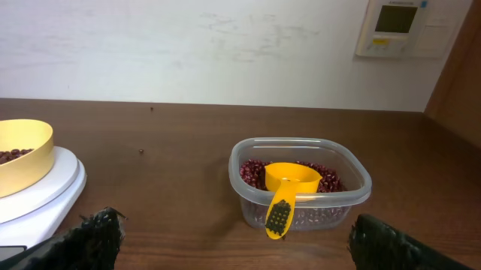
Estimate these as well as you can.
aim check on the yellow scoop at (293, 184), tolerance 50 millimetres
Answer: no
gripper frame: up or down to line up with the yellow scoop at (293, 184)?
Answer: Go down.
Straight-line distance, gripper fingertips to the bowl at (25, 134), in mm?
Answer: About 372 millimetres straight-line.
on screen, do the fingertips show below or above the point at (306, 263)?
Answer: In the 2D image, the fingertips are above the point at (306, 263).
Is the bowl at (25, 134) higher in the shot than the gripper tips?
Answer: Yes.
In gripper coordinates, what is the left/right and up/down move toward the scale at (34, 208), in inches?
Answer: You'd move 8.9 inches to the left and 4.5 inches down.
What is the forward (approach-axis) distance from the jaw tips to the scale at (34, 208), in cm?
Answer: I'd say 13.4 centimetres.
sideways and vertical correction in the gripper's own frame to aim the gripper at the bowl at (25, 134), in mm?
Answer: In the end effector's frame, pointing the fingers straight at the bowl at (25, 134) calls for a shift of 290 millimetres to the left and 65 millimetres down.
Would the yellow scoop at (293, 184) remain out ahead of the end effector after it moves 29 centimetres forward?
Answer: no
